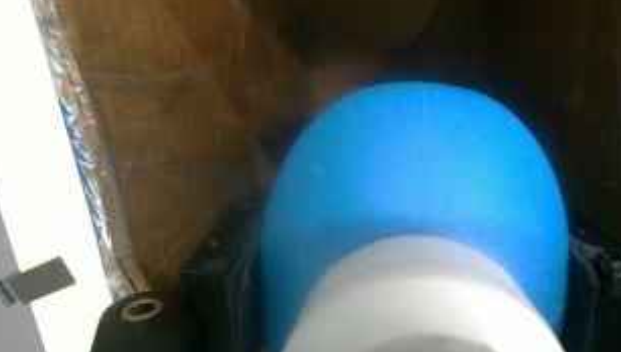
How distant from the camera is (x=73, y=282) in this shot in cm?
29.4

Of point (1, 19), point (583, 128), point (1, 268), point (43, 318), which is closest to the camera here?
point (583, 128)

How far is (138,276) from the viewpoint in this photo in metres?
0.07

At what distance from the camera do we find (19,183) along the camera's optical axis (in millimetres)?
282

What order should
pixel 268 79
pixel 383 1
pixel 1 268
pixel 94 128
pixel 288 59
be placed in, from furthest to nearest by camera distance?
1. pixel 1 268
2. pixel 383 1
3. pixel 288 59
4. pixel 268 79
5. pixel 94 128

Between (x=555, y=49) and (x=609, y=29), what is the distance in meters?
0.03

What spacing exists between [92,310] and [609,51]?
31.7 cm

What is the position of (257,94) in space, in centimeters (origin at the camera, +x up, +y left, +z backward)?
(2.6, 1.6, -14.2)

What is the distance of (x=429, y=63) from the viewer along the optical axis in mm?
211

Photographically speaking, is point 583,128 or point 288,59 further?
point 288,59

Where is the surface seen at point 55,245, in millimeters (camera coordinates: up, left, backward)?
(-45, 161, -289)

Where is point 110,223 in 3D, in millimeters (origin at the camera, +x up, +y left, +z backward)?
(-8, 33, -76)

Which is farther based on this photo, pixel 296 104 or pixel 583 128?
pixel 296 104

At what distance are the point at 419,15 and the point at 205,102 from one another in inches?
5.41

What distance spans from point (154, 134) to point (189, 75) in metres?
0.02

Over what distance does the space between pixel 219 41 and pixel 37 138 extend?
20.5cm

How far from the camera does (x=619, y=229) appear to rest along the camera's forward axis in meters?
0.07

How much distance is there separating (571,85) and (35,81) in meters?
0.27

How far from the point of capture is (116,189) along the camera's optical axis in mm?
76

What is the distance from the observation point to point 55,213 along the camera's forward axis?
0.926ft

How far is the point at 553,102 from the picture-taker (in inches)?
4.38

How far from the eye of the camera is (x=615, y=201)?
7.1 cm

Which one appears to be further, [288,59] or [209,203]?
[288,59]
